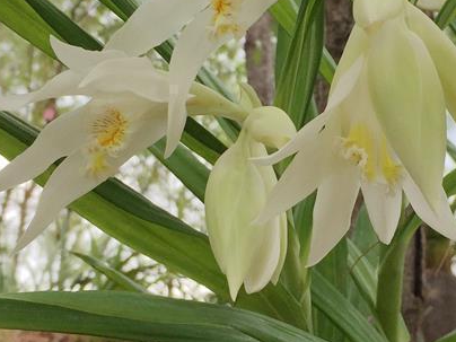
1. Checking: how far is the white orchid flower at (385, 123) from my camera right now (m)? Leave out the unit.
0.400
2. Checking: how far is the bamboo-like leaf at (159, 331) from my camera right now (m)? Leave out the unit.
0.457
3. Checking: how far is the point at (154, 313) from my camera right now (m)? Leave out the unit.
0.459
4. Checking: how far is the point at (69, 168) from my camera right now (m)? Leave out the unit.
0.471
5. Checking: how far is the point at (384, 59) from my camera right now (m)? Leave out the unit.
0.403
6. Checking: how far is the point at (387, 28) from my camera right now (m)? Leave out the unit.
0.407
